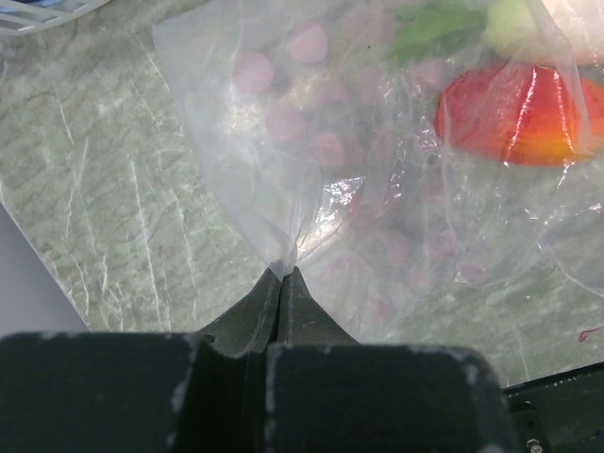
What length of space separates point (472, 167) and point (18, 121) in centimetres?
35.8

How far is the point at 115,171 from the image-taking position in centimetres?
30.2

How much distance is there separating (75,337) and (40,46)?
0.337 meters

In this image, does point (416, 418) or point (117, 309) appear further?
point (117, 309)

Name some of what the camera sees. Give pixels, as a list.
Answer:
- film (283,269)

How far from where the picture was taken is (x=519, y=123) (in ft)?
0.747

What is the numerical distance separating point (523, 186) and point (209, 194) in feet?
0.784

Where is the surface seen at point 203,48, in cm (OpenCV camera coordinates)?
(-7.0, -13.0, 26.4)

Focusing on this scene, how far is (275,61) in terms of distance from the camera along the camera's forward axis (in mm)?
259

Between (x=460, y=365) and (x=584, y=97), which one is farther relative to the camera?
(x=584, y=97)

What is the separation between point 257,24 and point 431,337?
0.283 m

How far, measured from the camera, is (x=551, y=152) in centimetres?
23.1

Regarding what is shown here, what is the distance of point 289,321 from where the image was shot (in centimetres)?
8.8

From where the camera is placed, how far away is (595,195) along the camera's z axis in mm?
266

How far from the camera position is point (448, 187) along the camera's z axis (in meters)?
0.271

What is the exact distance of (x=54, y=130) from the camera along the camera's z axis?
29.8 cm

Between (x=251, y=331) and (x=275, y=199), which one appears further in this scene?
(x=275, y=199)

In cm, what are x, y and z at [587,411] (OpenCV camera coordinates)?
(24.9, 15.8, 31.8)
